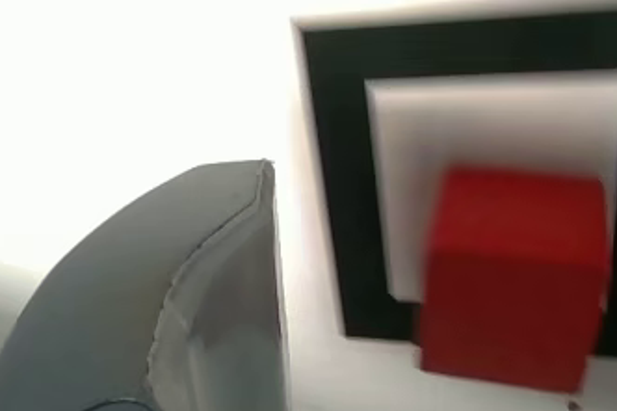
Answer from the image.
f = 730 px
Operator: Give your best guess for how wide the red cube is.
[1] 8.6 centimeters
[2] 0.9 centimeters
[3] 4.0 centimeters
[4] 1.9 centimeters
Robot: 3
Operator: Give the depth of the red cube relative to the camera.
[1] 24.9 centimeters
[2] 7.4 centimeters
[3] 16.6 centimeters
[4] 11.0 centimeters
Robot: 3
